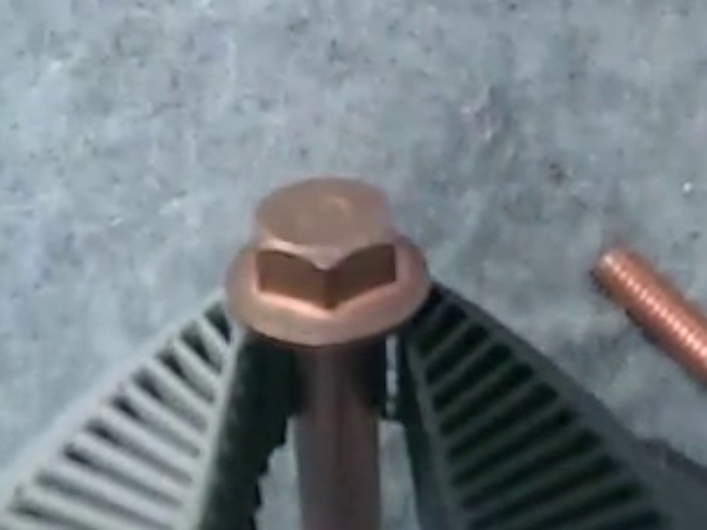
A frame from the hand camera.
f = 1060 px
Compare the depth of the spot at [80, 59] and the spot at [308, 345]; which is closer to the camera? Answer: spot at [308, 345]
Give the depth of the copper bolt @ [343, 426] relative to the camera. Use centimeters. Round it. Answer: 12
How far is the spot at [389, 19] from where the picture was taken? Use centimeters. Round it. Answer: 18
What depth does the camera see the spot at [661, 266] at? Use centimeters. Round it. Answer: 18
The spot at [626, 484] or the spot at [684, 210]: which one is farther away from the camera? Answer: spot at [684, 210]
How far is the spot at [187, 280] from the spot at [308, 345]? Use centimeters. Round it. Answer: 5
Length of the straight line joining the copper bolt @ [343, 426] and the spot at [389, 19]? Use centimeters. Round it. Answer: 9
